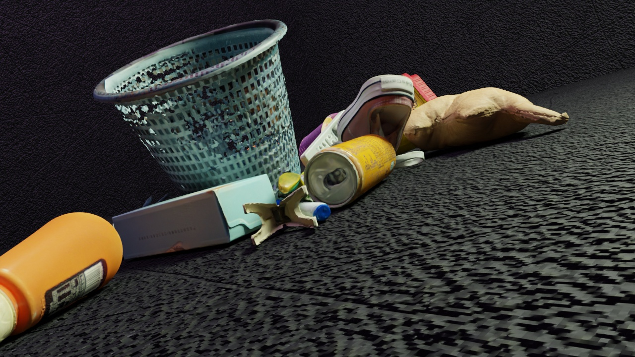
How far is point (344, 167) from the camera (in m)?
0.456
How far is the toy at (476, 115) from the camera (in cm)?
63.0
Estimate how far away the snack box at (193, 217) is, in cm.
46.9
